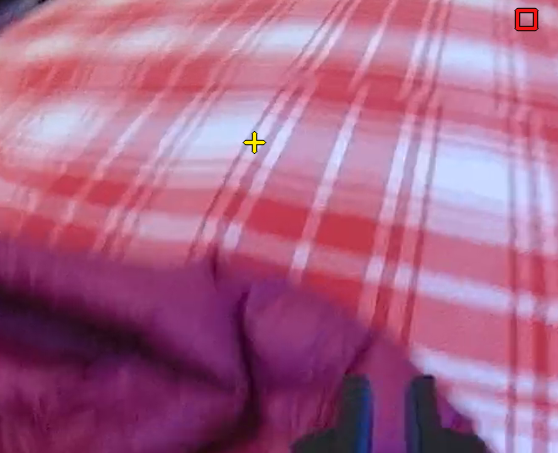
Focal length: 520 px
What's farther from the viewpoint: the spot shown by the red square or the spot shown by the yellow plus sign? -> spot shown by the red square
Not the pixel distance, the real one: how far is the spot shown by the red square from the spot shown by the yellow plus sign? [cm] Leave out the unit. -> 33.9
